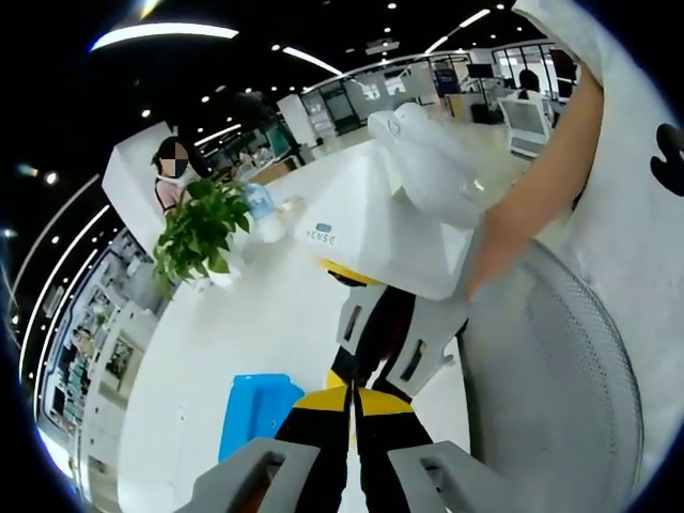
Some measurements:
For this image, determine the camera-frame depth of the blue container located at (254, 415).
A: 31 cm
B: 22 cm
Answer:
A
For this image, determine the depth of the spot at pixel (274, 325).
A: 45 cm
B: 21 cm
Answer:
A
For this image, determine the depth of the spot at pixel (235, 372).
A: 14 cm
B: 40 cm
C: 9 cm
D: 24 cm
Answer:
B
